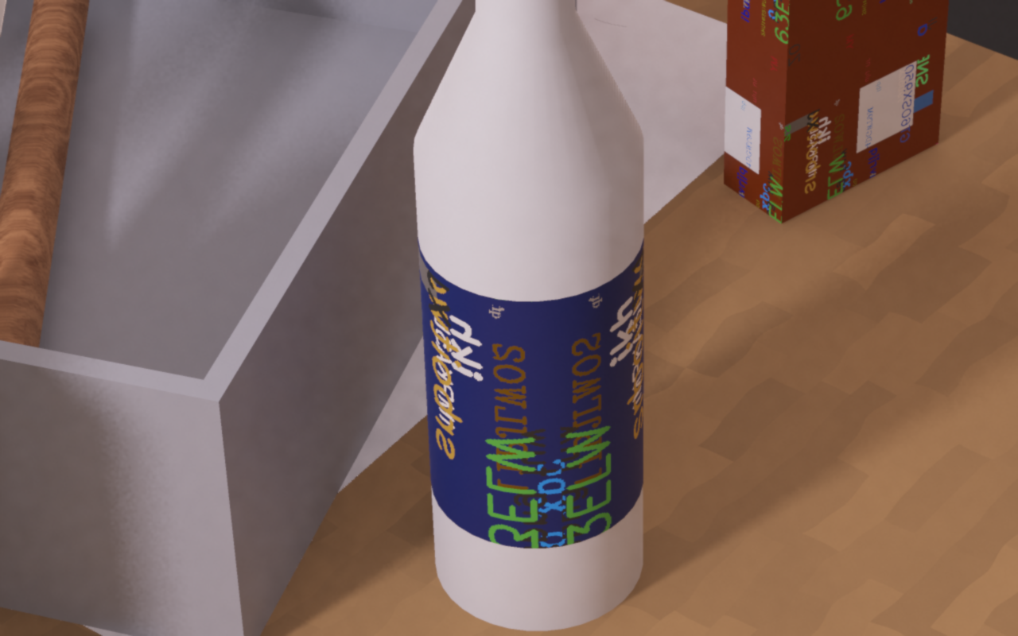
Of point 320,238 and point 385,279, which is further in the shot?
point 385,279

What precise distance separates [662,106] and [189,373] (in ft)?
0.86

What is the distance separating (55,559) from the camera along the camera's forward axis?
112.6cm

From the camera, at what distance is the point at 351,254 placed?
1160mm

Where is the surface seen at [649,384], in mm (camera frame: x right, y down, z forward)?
(55, 26, 1240)

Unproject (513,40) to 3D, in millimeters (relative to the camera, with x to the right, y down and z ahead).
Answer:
(1, -88, 1004)

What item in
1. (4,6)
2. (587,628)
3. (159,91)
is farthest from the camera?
(159,91)

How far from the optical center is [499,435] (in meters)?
1.08

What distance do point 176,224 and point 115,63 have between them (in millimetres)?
126

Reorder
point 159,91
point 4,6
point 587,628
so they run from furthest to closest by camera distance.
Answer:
point 159,91, point 4,6, point 587,628

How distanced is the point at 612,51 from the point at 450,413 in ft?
1.22

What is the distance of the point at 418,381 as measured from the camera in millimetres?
1245

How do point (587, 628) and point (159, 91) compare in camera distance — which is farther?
point (159, 91)

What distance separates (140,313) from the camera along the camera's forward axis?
127.7 centimetres

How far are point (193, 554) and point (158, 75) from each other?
365 mm

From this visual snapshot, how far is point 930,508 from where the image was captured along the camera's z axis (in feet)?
3.87

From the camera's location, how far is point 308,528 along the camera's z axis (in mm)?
1168

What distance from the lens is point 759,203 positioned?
1.32m

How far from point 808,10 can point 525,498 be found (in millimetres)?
271

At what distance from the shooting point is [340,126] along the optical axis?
137.5 centimetres

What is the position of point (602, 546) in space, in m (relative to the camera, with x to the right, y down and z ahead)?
(0.033, 0.080, 1.119)

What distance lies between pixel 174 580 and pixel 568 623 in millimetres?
141

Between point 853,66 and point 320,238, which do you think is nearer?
point 320,238
